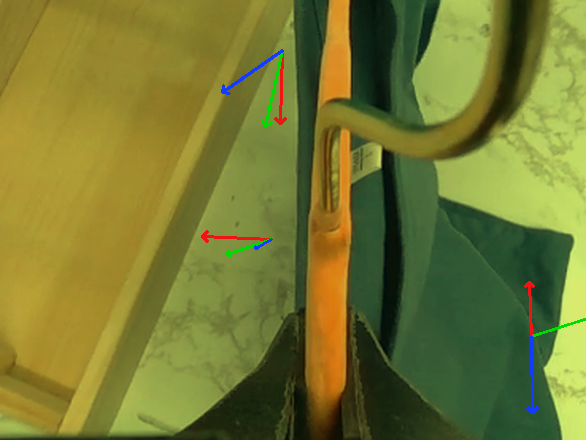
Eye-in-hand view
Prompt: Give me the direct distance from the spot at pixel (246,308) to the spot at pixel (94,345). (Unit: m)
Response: 0.127

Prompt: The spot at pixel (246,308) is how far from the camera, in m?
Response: 0.500

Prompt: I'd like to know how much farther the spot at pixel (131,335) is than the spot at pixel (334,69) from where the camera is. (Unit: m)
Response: 0.343

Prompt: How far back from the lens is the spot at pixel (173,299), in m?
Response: 0.512

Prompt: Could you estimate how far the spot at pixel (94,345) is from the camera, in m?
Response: 0.508

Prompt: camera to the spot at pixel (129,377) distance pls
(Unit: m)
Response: 0.494

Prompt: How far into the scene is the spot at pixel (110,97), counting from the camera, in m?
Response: 0.564

